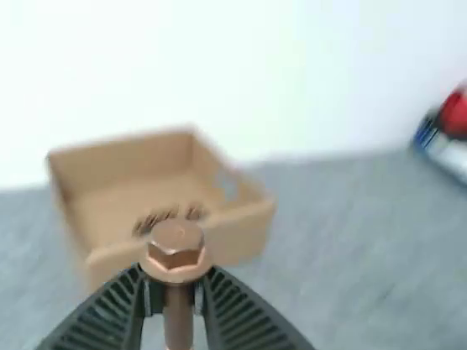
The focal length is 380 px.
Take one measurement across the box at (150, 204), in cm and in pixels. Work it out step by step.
True size ≈ 22.8 cm
Opposite edges: (65, 220), (258, 185)
Apparent size = √((258 − 65)² + (220 − 185)²) = 196 px
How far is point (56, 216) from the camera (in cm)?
45.4
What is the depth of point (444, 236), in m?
0.485
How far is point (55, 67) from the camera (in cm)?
43.0
